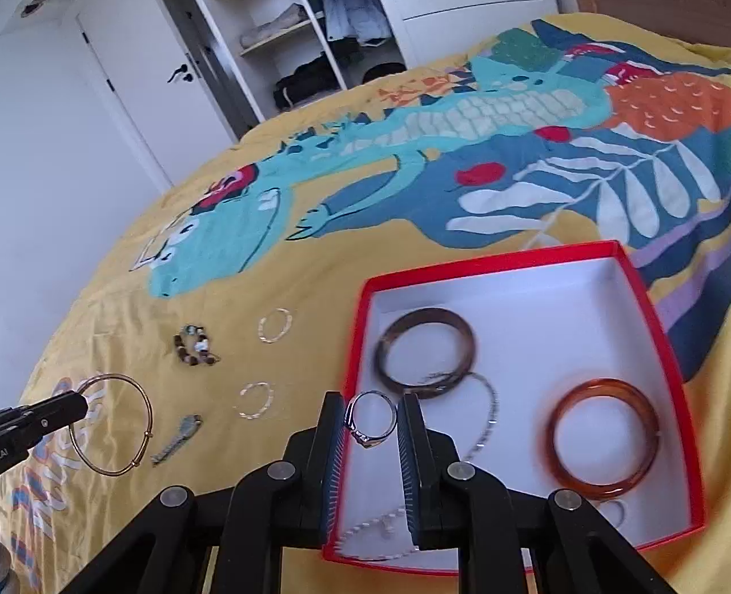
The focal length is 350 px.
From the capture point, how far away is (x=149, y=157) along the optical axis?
6.494 feet

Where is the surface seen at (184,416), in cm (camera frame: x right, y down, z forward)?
(-18.6, 11.9, 31.1)

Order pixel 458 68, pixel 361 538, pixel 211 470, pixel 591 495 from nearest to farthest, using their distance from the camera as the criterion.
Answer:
pixel 591 495, pixel 361 538, pixel 211 470, pixel 458 68

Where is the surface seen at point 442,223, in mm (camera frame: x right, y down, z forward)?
(79, -76, 351)

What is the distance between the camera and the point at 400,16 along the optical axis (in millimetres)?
1065

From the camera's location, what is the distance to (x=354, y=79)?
4.873 ft

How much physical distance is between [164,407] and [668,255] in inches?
20.36

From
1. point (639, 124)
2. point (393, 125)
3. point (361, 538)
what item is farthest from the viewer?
point (393, 125)

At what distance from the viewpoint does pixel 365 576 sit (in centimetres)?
15.8

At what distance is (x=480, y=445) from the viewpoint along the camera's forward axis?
196 millimetres

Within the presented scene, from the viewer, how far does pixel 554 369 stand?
0.684 feet

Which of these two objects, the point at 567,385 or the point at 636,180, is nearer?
the point at 567,385

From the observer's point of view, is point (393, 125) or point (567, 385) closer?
point (567, 385)

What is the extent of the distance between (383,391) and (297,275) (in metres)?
0.193

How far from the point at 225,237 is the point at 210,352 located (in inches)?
9.97

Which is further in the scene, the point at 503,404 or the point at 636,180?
the point at 636,180

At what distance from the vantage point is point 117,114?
1.721m

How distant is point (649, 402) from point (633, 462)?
0.122 feet

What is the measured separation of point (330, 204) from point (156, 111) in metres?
1.986

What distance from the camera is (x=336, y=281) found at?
35.2 cm

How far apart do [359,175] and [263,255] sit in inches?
7.30

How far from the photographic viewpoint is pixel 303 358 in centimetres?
30.2

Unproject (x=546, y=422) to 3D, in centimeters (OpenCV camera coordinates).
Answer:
(11.2, 7.7, 18.8)
